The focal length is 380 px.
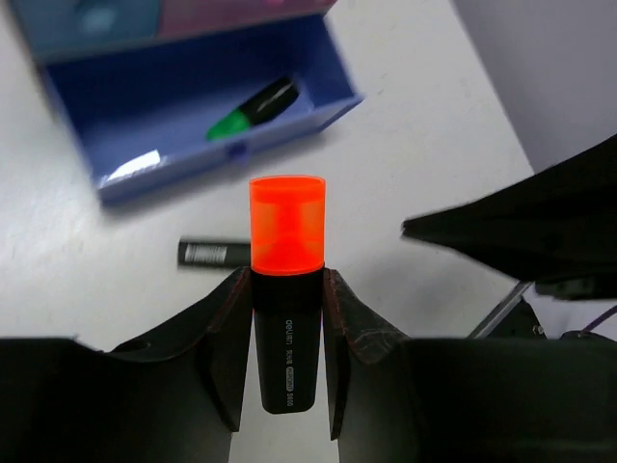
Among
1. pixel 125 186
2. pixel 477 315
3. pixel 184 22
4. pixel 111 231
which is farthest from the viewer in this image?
pixel 477 315

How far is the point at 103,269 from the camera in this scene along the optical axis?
293 millimetres

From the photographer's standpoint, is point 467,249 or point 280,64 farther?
point 280,64

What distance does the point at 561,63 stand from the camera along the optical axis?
487 mm

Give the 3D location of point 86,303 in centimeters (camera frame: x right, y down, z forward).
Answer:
(-16.3, 5.2, 28.5)

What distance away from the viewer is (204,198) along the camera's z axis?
0.33m

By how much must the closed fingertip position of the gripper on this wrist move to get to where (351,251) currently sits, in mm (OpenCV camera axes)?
(57, 0, 241)

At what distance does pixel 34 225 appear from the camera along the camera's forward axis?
277 millimetres

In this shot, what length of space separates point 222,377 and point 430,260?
0.38m

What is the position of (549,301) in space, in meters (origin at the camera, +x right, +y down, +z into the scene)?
(0.341, 0.091, 0.514)

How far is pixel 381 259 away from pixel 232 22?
0.858 ft

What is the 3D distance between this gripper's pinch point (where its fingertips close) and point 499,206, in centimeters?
11.5

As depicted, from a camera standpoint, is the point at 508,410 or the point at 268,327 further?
the point at 268,327

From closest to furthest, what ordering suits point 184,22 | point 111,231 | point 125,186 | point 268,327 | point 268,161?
1. point 268,327
2. point 184,22
3. point 125,186
4. point 111,231
5. point 268,161

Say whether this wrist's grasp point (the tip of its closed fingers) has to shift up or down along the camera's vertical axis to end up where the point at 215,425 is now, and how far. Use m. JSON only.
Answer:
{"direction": "down", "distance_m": 0.025}

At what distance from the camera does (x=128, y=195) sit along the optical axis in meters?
0.30

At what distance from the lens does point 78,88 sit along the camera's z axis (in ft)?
0.98

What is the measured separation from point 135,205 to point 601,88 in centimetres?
56.0

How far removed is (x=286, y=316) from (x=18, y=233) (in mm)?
241

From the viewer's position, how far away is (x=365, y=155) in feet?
1.36

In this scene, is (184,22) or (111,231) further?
(111,231)

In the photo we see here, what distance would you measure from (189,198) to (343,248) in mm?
159

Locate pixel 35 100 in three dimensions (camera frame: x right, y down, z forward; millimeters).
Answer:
(-204, -103, 287)

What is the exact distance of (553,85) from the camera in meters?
0.51

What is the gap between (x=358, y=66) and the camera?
1.396 feet

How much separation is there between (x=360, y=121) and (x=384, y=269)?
164mm

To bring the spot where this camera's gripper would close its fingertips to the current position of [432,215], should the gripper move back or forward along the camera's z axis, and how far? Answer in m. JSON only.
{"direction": "forward", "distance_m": 0.064}
